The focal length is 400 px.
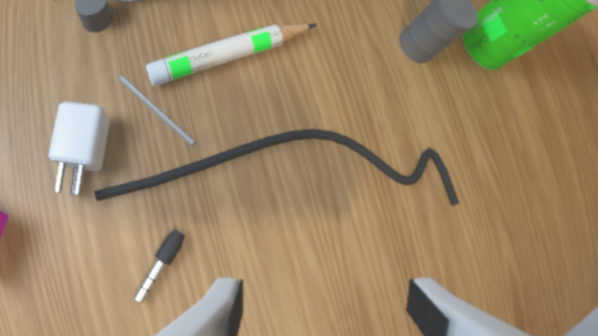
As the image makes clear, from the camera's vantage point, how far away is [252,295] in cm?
24.1

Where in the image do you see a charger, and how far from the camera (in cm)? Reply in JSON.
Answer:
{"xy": [79, 142], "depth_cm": 20.4}

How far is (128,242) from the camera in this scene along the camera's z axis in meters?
0.227

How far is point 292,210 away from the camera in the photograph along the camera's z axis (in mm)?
258

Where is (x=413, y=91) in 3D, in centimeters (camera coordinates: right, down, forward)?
(9.1, -6.0, 30.2)

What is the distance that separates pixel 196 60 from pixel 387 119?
0.144 meters

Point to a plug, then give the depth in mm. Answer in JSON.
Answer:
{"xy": [163, 259], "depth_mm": 220}

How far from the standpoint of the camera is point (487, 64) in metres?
0.317

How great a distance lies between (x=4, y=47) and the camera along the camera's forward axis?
223 millimetres

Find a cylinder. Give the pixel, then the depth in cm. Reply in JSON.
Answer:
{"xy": [438, 26], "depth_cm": 26.0}

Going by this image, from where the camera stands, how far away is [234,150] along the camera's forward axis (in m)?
0.249

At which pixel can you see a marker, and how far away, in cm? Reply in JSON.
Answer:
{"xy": [222, 52], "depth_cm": 25.1}

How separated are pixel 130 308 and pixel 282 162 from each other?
0.451 feet

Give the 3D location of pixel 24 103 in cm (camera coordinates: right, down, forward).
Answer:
(-18.7, -4.4, 22.2)

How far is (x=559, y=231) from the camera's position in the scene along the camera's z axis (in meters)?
0.323

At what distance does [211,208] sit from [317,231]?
0.071 meters

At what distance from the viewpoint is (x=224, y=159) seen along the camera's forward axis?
0.247 meters

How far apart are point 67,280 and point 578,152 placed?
1.550ft
